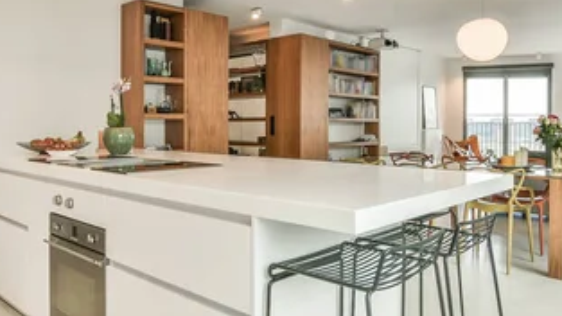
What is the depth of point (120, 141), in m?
2.938
